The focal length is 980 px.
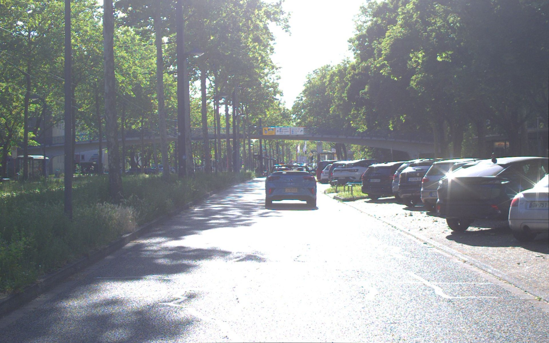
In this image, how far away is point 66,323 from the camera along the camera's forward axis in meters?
9.36

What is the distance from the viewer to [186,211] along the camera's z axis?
92.9 feet

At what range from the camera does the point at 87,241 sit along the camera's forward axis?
14584 mm

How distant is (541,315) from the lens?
10.0 metres

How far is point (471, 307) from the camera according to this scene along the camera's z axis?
10.5m

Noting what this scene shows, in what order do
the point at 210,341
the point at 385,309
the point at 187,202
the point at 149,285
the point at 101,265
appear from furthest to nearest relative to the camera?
the point at 187,202 > the point at 101,265 > the point at 149,285 > the point at 385,309 > the point at 210,341

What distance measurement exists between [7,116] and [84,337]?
7394cm

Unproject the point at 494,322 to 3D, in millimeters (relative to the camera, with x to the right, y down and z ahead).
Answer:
(2154, 1491, 9516)

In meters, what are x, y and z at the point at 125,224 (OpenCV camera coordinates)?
(-2.65, 1.00, 17.63)

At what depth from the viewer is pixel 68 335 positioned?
29.0 feet

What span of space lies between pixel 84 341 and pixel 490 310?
4289 millimetres

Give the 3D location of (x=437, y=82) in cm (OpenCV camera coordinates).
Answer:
(821, -423, 4896)

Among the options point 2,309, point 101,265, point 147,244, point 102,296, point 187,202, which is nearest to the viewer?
point 2,309

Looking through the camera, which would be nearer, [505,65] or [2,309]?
[2,309]

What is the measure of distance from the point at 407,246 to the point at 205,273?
578cm

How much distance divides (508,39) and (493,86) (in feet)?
16.5

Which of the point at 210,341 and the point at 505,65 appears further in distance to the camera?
the point at 505,65

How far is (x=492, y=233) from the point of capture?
20.1 m

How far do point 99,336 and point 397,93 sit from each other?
51931 mm

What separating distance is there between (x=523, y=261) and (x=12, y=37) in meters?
45.7

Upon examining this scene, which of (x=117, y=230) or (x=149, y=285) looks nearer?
(x=149, y=285)

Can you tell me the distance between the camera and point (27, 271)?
1085cm

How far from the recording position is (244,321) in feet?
31.4
